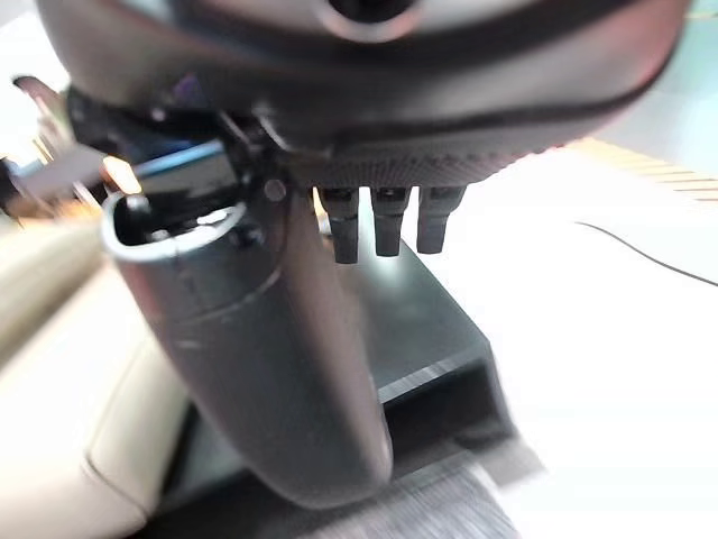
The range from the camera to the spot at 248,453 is 8.2 centimetres.
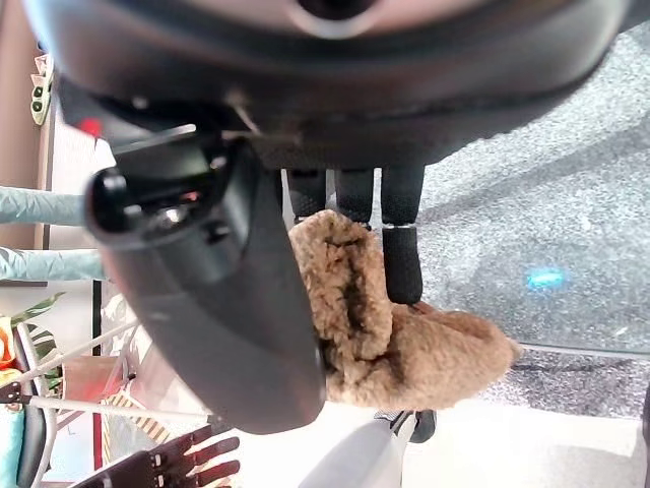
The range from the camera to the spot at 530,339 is 46.7 centimetres.
